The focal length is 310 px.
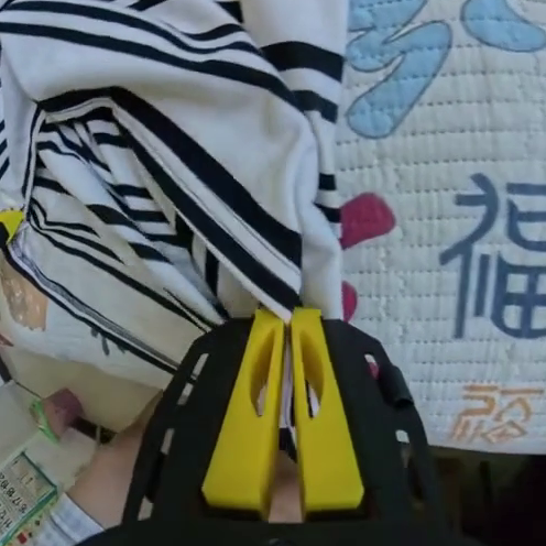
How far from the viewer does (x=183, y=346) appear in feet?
0.757

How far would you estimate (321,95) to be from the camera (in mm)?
131

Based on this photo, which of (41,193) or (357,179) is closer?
(357,179)

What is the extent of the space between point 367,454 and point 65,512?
1.394 feet

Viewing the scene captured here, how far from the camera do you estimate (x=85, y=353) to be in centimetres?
31.2

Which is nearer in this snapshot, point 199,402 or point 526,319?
point 199,402

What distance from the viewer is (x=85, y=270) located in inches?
9.90

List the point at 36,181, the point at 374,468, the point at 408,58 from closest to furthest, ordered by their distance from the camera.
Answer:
the point at 374,468
the point at 408,58
the point at 36,181

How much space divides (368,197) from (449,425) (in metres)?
0.151

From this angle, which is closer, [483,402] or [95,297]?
[483,402]

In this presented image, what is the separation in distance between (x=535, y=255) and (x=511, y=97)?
75mm

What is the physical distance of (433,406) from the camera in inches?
6.46

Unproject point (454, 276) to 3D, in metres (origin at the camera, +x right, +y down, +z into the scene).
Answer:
(0.091, 0.000, 0.140)

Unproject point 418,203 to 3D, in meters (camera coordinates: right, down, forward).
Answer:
(0.069, -0.035, 0.138)

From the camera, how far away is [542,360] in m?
0.129

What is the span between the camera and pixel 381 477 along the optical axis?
0.180 feet

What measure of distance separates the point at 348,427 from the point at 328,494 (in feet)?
0.060

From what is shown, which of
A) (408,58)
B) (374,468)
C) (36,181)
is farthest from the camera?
(36,181)

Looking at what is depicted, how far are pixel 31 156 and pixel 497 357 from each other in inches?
14.38

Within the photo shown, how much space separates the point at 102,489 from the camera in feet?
0.986

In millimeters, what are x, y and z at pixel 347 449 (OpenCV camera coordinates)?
(17, 40, 62)

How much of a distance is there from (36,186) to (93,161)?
9.5cm

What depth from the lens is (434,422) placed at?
0.167 meters
